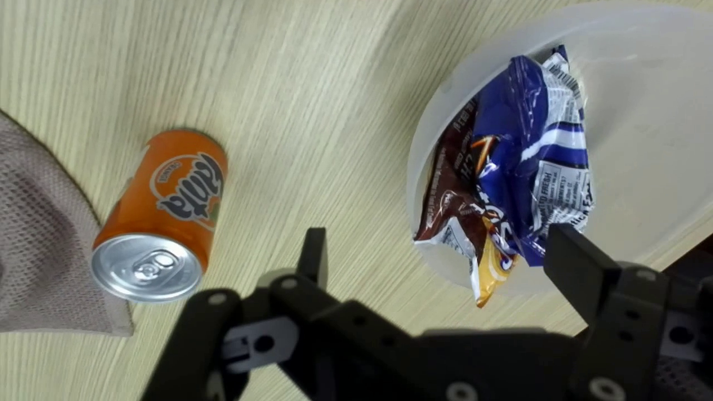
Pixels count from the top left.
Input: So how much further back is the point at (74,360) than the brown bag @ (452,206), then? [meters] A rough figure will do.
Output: 0.18
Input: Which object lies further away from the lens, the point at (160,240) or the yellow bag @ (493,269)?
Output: yellow bag @ (493,269)
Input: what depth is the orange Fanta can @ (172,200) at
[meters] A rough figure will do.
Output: 0.22
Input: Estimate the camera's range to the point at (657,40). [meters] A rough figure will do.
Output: 0.24
